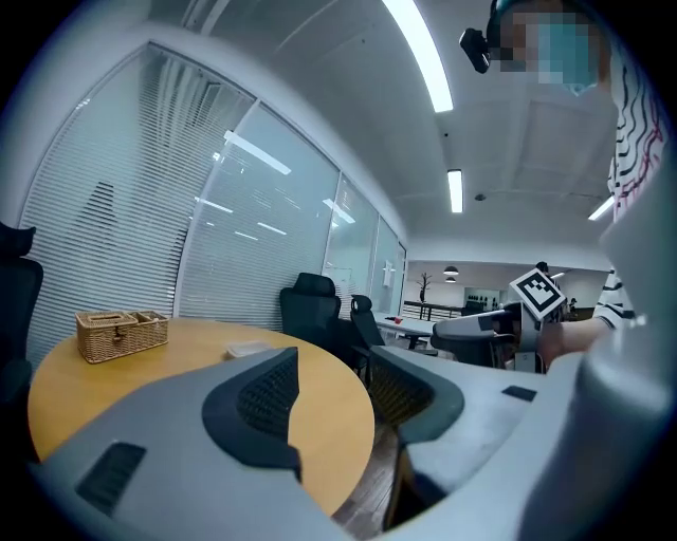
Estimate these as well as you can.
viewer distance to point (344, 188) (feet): 5.8
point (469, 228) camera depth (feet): 11.6
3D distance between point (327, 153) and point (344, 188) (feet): 1.4
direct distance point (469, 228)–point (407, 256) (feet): 6.2
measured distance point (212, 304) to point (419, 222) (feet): 16.0
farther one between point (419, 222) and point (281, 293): point (419, 222)
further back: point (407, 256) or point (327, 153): point (407, 256)
